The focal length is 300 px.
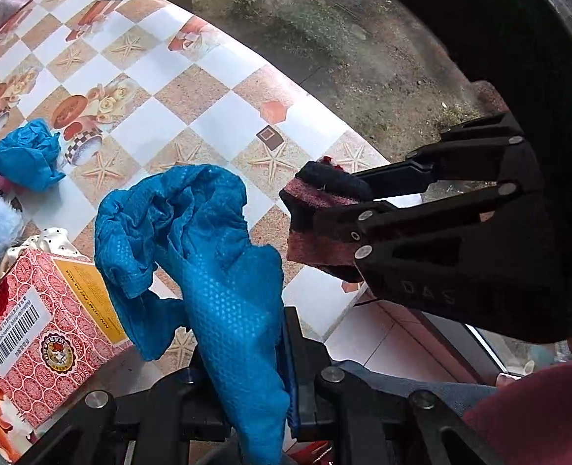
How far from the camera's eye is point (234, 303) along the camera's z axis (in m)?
0.07

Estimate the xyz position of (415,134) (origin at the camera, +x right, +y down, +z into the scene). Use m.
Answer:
(0.549, -0.409, 1.148)

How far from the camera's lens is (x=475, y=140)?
4.67 inches

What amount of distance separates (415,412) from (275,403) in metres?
0.04

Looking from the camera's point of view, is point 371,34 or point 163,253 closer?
point 163,253

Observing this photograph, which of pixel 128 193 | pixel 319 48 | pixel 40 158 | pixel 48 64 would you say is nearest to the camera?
pixel 128 193

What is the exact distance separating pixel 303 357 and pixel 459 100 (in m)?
1.63

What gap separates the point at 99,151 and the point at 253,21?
1207mm

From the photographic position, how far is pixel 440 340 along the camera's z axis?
2.456 ft

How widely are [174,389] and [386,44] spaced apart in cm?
159.4

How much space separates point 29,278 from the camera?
0.11m

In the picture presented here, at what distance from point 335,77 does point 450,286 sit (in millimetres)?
1249

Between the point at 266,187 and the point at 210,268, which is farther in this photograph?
the point at 266,187

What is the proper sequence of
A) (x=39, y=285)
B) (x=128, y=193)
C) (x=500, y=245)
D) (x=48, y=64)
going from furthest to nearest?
(x=48, y=64) > (x=39, y=285) > (x=128, y=193) > (x=500, y=245)

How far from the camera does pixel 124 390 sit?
23.7 centimetres

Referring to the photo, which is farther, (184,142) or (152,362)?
(184,142)

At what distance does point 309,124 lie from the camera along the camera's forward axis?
12.59 inches

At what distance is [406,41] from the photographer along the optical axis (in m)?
1.25

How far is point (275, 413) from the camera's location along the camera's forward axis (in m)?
0.07

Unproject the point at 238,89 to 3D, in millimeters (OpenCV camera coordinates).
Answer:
(-51, -161, 313)

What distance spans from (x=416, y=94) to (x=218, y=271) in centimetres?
142.2

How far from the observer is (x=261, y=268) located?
8.8cm

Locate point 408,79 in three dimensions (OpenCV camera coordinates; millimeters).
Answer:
(584, -709, 1199)
